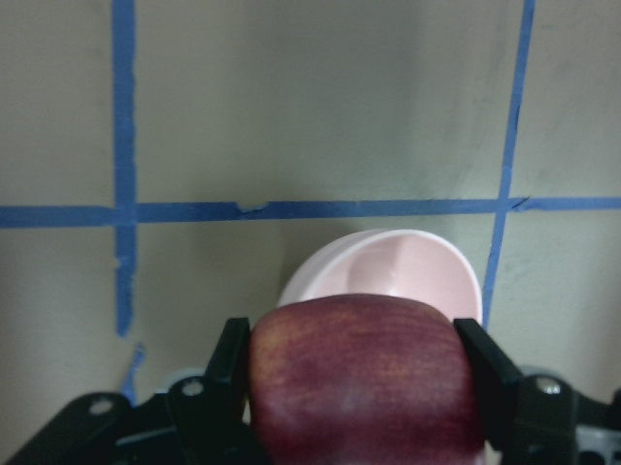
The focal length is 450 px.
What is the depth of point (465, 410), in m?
0.120
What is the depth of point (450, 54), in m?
0.273
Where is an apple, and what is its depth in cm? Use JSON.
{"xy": [361, 377], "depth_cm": 12.0}
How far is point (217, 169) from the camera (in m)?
0.229
